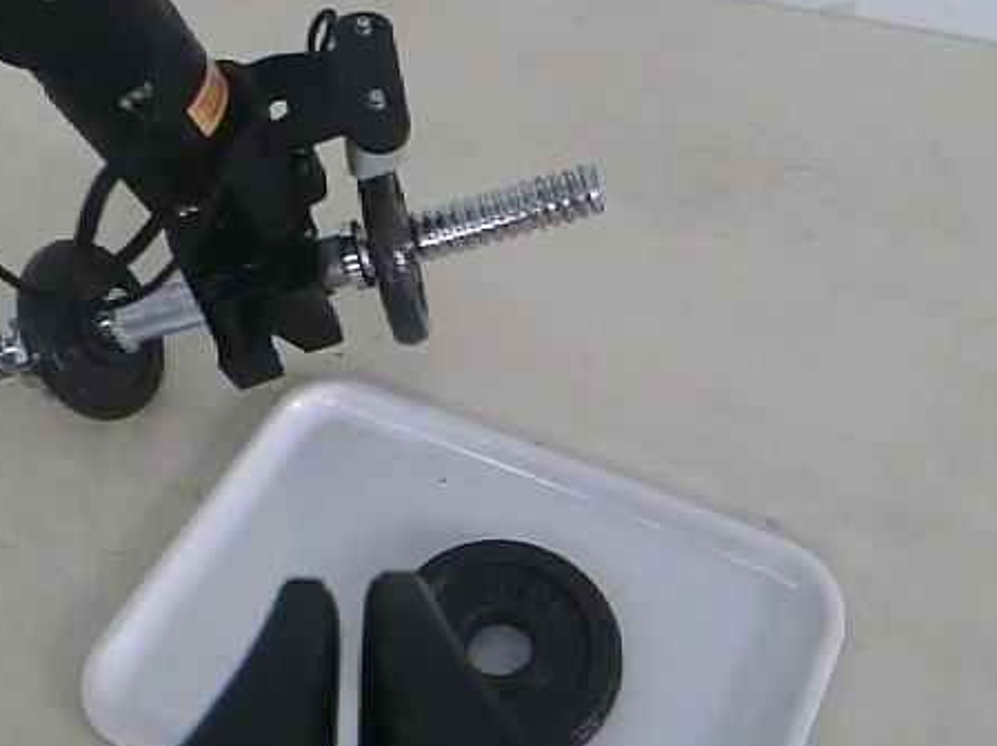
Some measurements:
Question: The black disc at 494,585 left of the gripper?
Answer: No.

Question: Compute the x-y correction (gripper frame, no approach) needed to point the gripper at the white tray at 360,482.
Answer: 0.8 centimeters to the right and 15.8 centimeters down.

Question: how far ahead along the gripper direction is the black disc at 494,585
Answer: 28.2 centimeters.

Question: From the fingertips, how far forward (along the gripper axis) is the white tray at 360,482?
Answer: 35.1 centimeters.

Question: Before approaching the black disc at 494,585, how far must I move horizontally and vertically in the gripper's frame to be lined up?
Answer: 6.1 centimeters to the right and 16.9 centimeters down.

